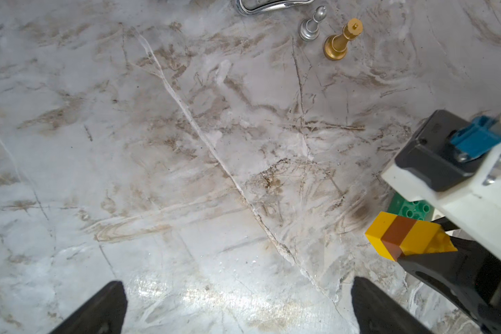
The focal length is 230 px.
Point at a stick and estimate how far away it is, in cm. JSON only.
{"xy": [404, 236], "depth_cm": 20.9}
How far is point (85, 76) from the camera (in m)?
0.247
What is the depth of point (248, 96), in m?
0.271
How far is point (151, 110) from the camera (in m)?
0.254
